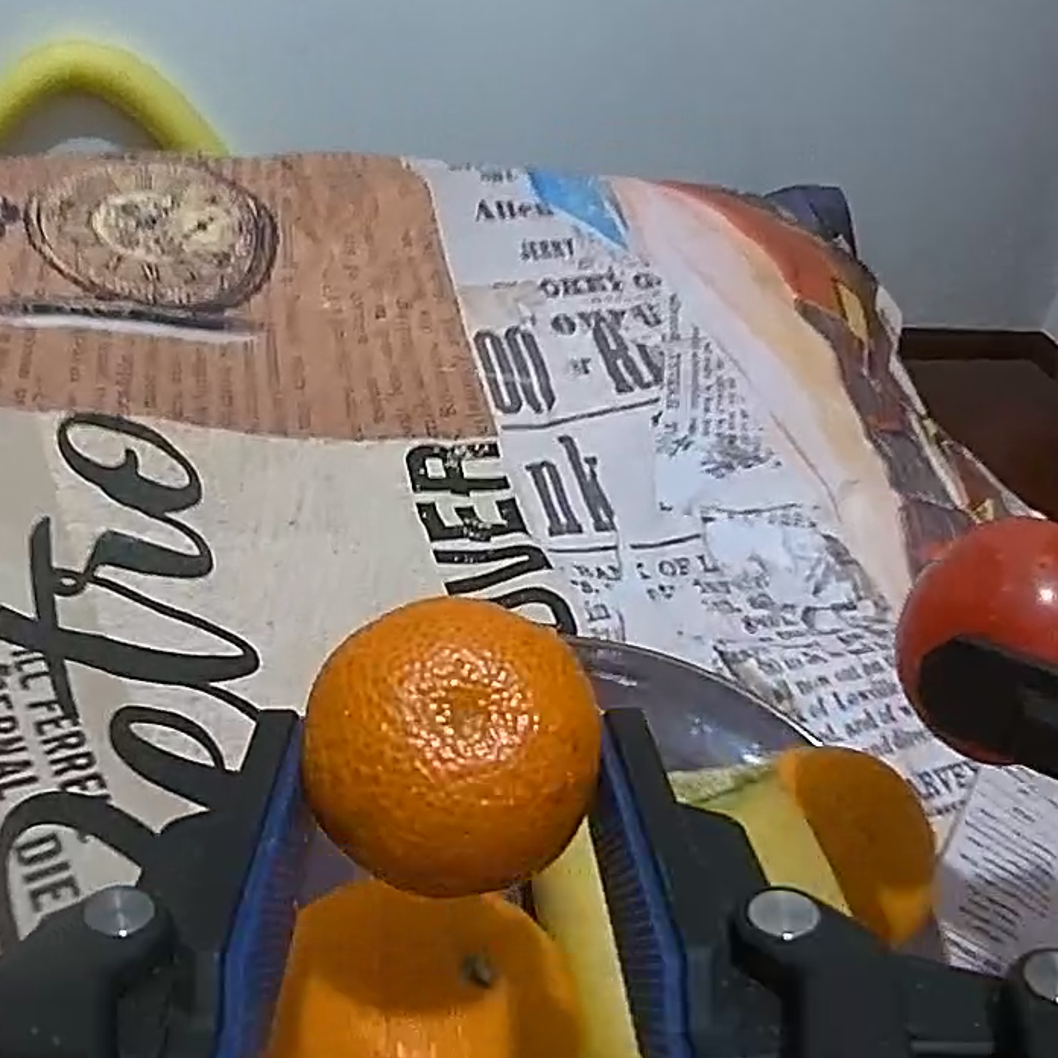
(1) Please work out how wide the small dimpled orange mandarin at <450, 722> is.
(1) 0.034 meters
(2) 0.018 meters
(3) 0.009 meters
Solution: (1) 0.034 meters
(2) Next, the distance between the tomato at <1025, 584> and the small dimpled orange mandarin at <450, 722>.
(1) 0.114 meters
(2) 0.244 meters
(3) 0.053 meters
Solution: (1) 0.114 meters
